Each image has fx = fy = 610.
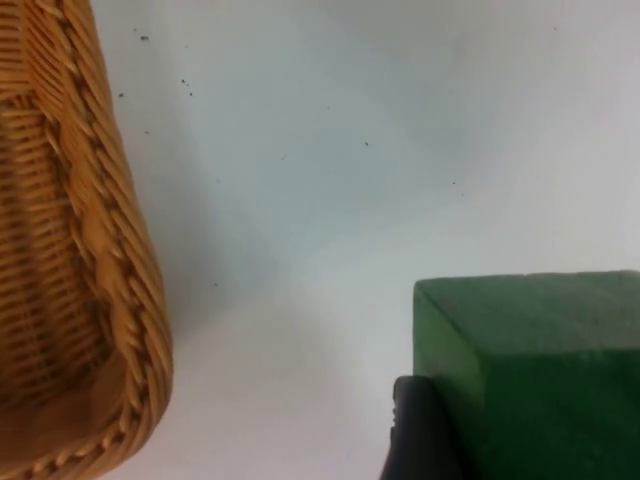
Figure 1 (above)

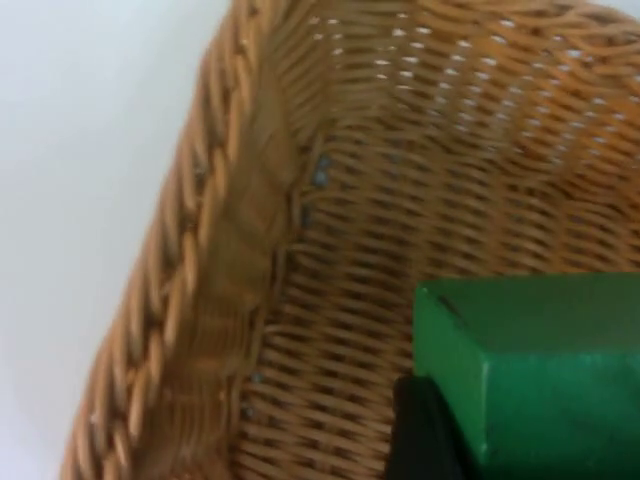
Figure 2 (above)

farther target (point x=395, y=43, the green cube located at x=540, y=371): point x=395, y=43
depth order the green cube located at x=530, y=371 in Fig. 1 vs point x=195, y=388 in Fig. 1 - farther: point x=195, y=388 in Fig. 1
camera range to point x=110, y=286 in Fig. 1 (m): 0.217
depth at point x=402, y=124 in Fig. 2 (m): 0.215
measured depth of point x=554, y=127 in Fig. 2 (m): 0.203
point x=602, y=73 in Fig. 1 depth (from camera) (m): 0.317
